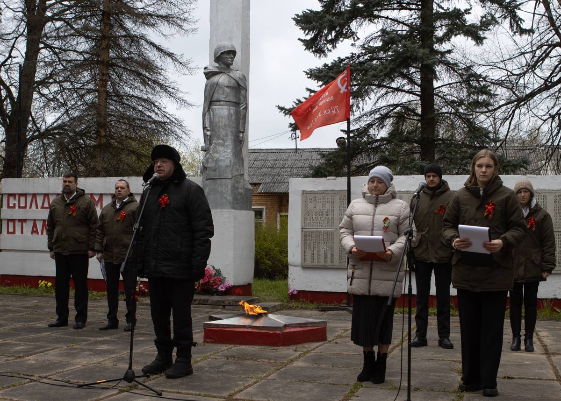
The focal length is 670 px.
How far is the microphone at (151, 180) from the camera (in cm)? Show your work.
Edge pixels: (144, 187), (157, 174)
True span parallel to the image plane ≈ 16.7 cm
Span in the image = √((157 − 144)² + (187 − 174)²) = 18 px
Depth = focal length × true span / span in the image = 670 × 16.7 / 18 = 621.6 cm
